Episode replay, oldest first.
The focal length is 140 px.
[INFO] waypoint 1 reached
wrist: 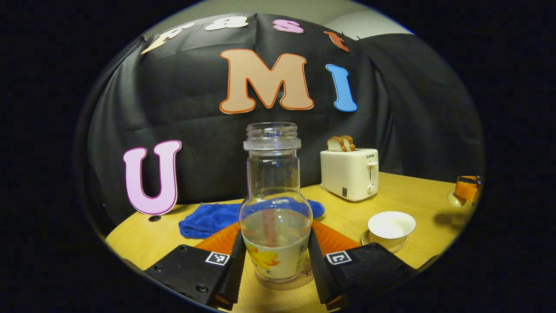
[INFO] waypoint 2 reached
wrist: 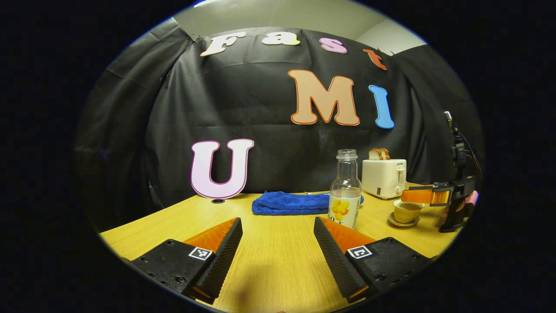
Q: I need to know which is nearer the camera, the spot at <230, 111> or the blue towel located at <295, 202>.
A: the blue towel located at <295, 202>
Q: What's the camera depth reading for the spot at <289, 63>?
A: about 607 mm
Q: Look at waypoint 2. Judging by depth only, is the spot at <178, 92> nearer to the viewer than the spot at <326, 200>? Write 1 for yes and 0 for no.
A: 0
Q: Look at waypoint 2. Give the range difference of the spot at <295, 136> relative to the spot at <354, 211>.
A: about 446 mm
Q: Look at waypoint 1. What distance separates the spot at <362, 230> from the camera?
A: about 229 mm
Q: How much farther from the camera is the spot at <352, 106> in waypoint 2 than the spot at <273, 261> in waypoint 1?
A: 546 mm
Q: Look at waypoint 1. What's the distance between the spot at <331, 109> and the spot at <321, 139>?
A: about 186 mm
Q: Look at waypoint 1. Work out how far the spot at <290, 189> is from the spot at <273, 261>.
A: about 78 mm
